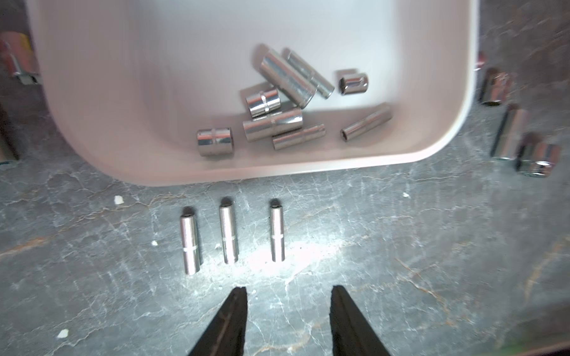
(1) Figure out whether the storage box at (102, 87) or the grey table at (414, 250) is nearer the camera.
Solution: The storage box.
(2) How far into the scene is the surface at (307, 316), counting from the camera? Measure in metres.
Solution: 0.208 m.
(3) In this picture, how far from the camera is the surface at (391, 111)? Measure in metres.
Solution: 0.190 m.
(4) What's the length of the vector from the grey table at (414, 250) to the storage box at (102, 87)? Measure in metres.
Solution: 0.285 m.
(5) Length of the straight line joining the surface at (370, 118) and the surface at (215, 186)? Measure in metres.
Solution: 0.147 m.
